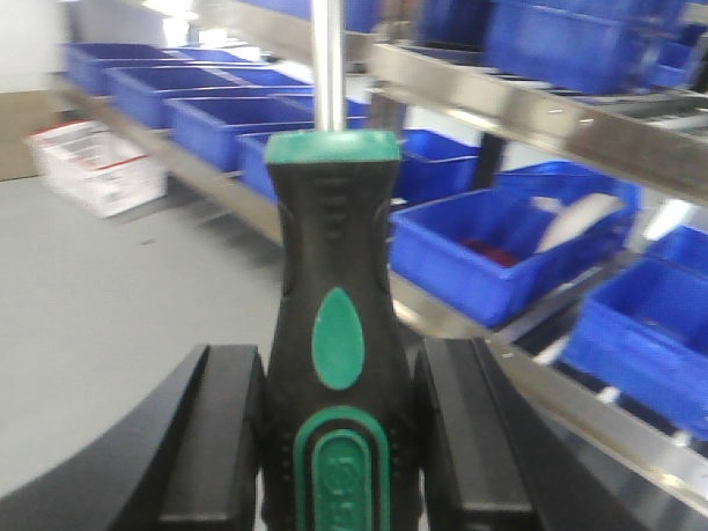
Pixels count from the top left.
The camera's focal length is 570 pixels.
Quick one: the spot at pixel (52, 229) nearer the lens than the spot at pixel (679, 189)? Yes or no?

no

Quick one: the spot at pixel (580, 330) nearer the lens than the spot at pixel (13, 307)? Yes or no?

yes

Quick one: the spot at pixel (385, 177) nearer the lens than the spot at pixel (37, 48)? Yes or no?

yes

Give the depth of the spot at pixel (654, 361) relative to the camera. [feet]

around 3.7 feet

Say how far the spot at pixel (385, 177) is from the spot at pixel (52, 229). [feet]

around 7.7 feet

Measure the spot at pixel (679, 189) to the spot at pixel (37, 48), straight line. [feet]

around 9.0 feet

